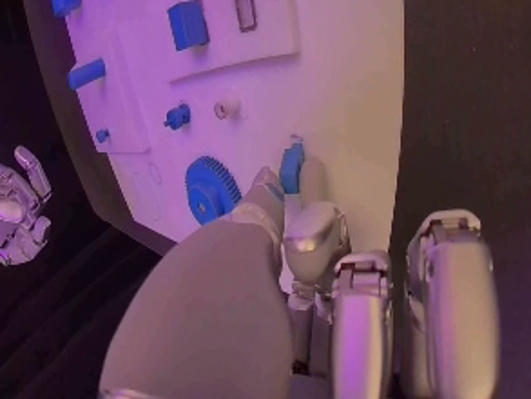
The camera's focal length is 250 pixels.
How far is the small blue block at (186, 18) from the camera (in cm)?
12.8
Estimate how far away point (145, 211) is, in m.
0.37
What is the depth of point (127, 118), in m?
0.23
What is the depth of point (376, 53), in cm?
10.0
